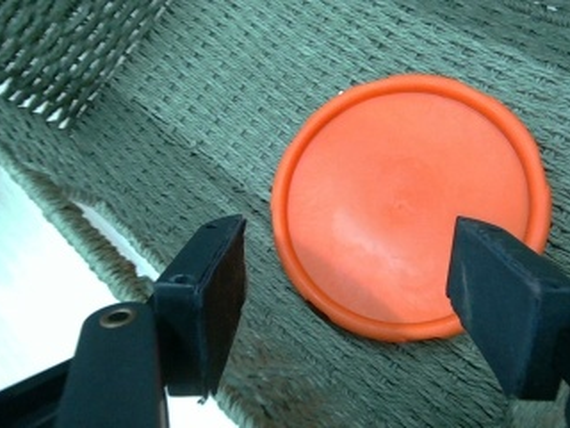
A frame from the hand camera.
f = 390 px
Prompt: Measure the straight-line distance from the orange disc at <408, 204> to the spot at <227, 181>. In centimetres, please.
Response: roughly 12.8 cm

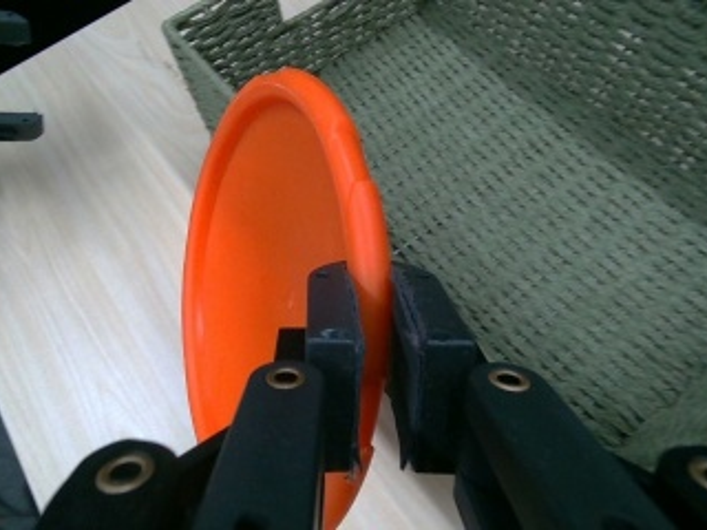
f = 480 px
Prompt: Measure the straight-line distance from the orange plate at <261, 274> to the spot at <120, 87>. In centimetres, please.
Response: roughly 35.3 cm

